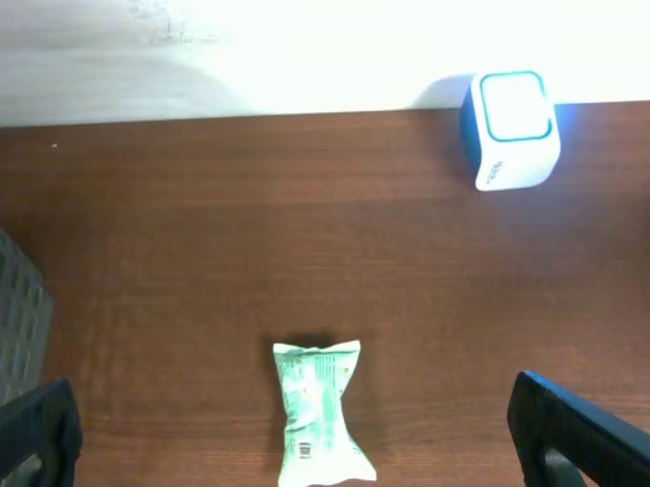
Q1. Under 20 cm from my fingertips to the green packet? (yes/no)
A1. no

